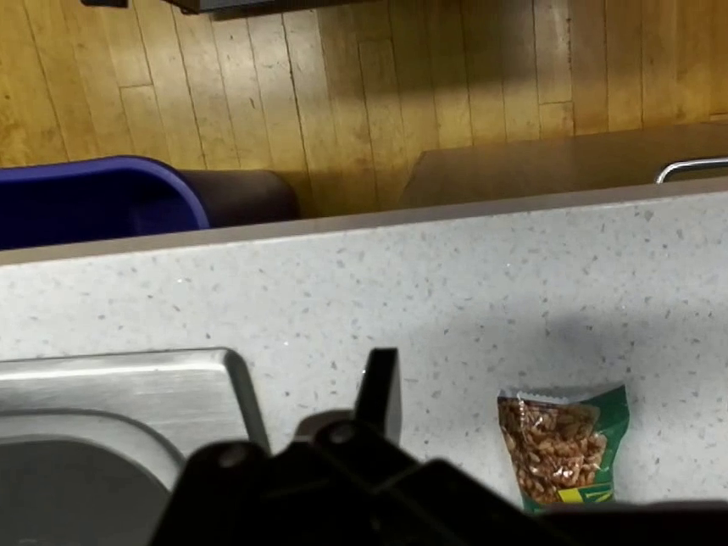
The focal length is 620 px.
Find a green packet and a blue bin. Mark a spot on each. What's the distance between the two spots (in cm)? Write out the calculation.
Green packet: pixel (563, 429), depth ≈ 25.3 cm
Blue bin: pixel (107, 197), depth ≈ 65.9 cm
Offset across the image ≈ 44.2 cm
Depth offset = 65.9 - 25.3 = 40.6 cm
Total distance = √(offset across the image² + depth offset²) = √(44.2² + 40.6²) = 60.0 cm
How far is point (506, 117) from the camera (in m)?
1.073
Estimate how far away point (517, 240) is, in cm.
24.3
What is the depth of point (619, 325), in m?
0.254
